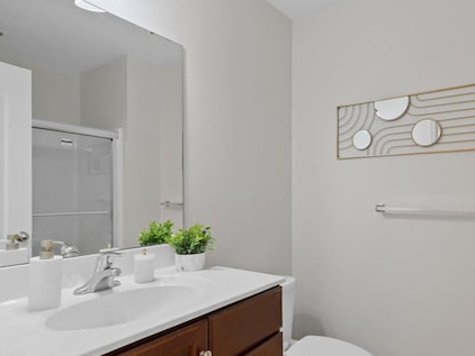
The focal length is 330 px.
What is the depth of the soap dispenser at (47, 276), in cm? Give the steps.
Edges: (46, 240), (43, 310)
True size ≈ 19.6 cm
Apparent size = √((46 - 43)² + (310 - 240)²) = 70 px
Distance = focal length · true size / apparent size = 330 · 19.6 / 70 = 92.4 cm
